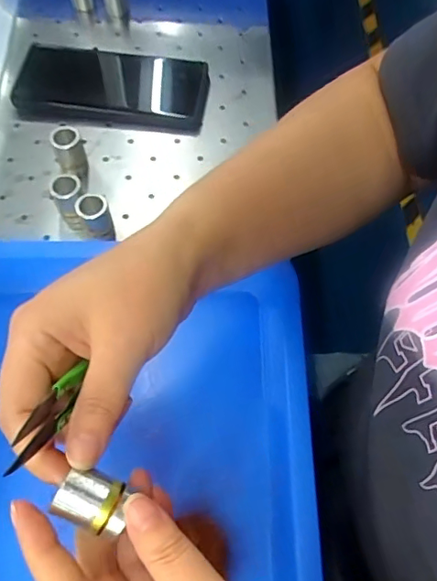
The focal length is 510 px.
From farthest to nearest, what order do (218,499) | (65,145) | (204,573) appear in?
(65,145), (218,499), (204,573)

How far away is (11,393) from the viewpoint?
0.665 ft

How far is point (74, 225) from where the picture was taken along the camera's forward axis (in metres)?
0.415

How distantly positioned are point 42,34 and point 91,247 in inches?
10.81

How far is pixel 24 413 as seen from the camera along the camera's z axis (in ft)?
0.659

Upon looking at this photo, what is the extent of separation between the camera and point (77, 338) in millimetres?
218

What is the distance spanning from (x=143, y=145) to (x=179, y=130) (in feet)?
0.113

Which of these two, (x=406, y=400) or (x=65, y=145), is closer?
(x=406, y=400)

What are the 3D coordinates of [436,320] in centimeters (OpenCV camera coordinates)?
(9.8, 1.5, 22.8)

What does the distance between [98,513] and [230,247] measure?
14.3 cm

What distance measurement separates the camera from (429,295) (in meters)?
0.234

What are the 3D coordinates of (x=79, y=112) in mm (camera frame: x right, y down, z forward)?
(-121, -150, 475)

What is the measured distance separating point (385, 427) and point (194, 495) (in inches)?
4.89

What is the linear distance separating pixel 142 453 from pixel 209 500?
0.166ft

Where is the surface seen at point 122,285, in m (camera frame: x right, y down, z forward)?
(-0.040, 0.000, 0.215)

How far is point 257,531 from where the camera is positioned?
292 millimetres

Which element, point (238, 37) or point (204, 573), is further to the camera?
point (238, 37)

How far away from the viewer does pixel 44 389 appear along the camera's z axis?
20.8cm

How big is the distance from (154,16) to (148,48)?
2.29 inches

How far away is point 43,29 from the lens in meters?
0.529

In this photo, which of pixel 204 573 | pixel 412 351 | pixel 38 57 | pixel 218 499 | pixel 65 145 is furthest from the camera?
pixel 38 57

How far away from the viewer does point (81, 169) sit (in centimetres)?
43.9
